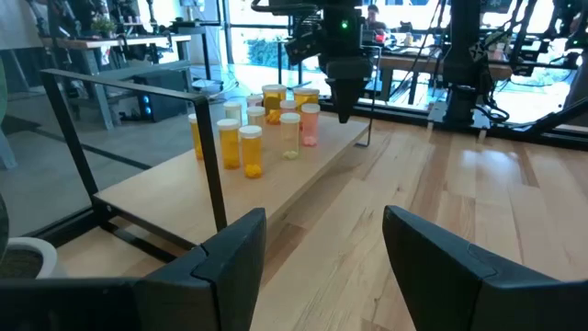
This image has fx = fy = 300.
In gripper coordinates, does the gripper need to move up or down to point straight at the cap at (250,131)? Down
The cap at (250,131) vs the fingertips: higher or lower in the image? Higher
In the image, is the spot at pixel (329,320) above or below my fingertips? Below
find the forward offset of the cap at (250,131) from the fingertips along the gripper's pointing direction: 26.4 centimeters
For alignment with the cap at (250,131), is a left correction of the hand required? Yes
